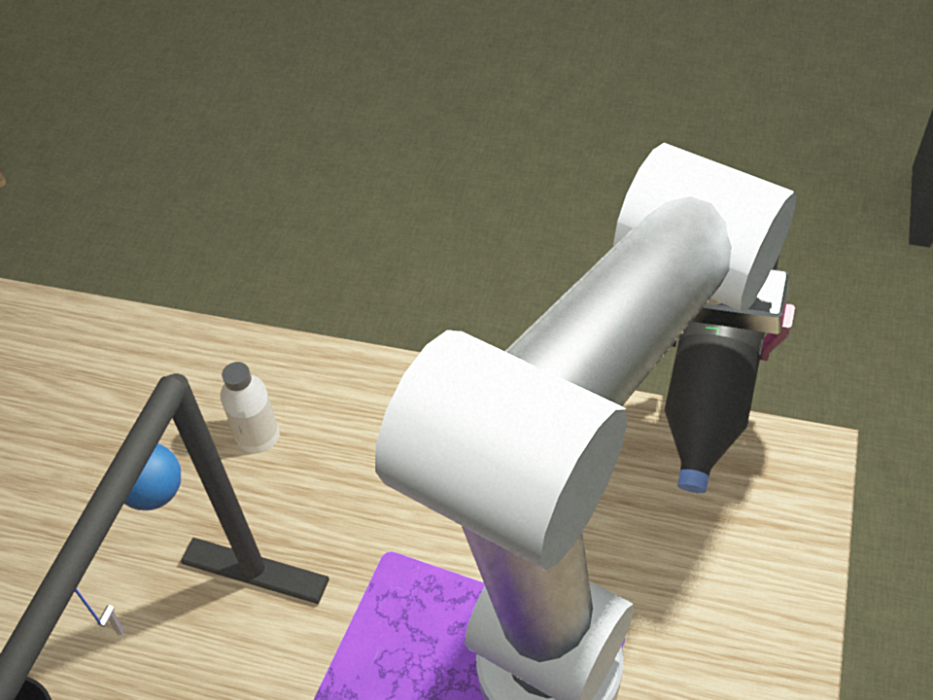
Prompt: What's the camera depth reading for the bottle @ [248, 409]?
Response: From the lens, the bottle @ [248, 409] is about 128 cm away.

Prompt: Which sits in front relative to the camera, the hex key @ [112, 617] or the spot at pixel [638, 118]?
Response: Comparing the hex key @ [112, 617] with the spot at pixel [638, 118], the nearer to the camera is the hex key @ [112, 617].

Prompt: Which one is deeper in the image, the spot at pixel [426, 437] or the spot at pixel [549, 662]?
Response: Of the spot at pixel [549, 662] and the spot at pixel [426, 437], the more distant from the viewpoint is the spot at pixel [549, 662].

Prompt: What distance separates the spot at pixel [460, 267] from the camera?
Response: The distance from the camera to the spot at pixel [460, 267] is 242 cm.

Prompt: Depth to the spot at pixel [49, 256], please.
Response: From the viewpoint of this photo, the spot at pixel [49, 256] is 250 cm away.

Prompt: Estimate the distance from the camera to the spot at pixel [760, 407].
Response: Along the camera's viewing axis, the spot at pixel [760, 407] is 218 cm out.

